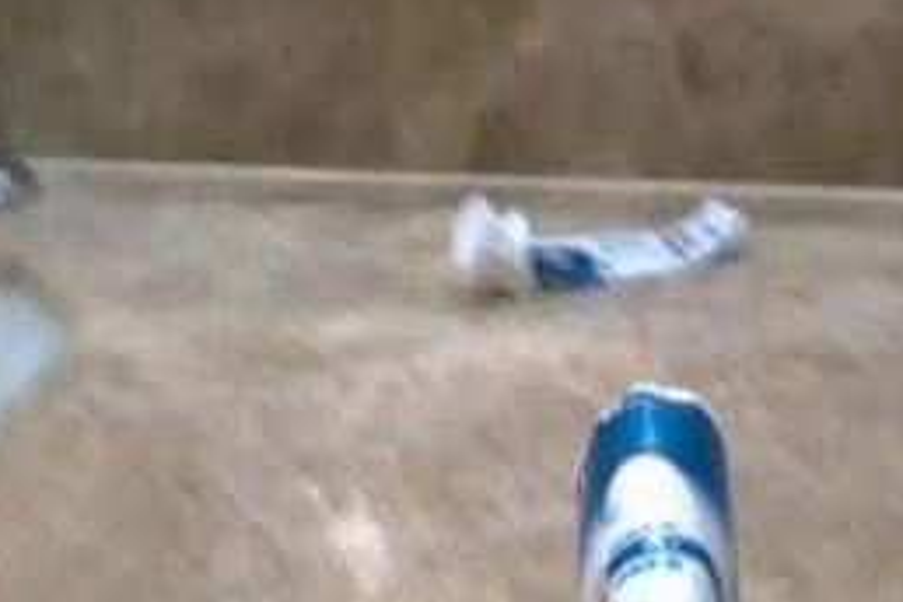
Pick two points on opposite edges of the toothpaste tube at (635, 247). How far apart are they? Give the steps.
True size ~ 15.1 cm
Edges: (452, 242), (739, 250)
Size in pixels = sqrt((739 - 452)**2 + (250 - 242)**2) = 287 px
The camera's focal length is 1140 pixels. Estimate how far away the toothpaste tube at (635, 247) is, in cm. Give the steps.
Distance = focal length * true size / size in pixels = 1140 * 15.1 / 287 = 60.0 cm
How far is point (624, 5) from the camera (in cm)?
66.8
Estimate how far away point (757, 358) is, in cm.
50.4
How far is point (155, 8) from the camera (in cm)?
74.5
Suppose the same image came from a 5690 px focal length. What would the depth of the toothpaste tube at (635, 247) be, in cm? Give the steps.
Distance = focal length * true size / size in pixels = 5690 * 15.1 / 287 = 299.4 cm
